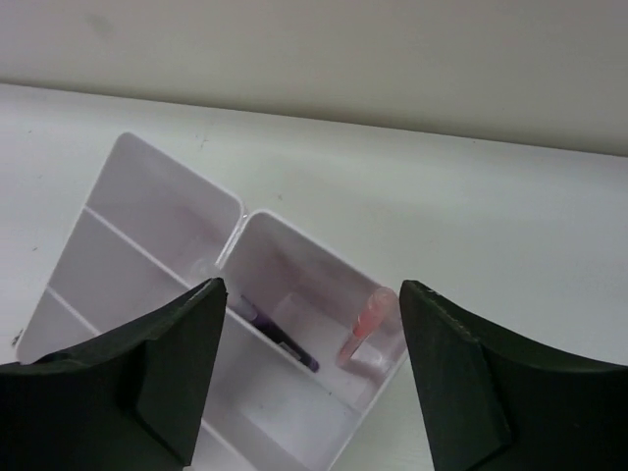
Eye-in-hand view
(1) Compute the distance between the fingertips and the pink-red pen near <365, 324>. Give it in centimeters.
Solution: approx. 6.9 cm
